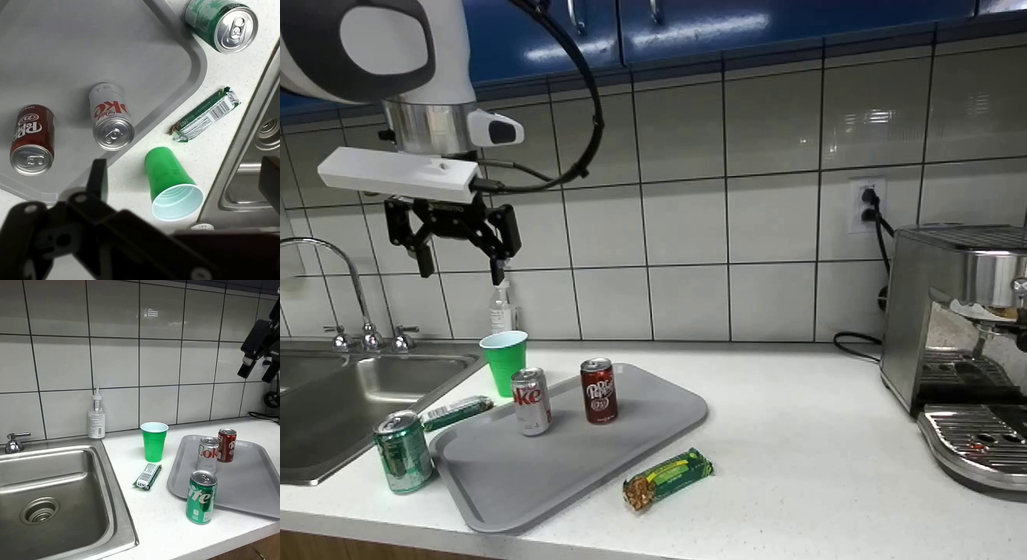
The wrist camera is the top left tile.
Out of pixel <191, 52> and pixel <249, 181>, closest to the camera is pixel <191, 52>.
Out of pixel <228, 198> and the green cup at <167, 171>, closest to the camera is the green cup at <167, 171>.
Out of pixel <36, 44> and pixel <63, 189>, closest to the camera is pixel <36, 44>.
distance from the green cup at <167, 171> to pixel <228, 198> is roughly 295 mm
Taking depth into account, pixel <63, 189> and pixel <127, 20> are 339 mm apart.
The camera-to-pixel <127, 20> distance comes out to 395 mm.
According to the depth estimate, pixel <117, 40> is 408 mm from the camera.
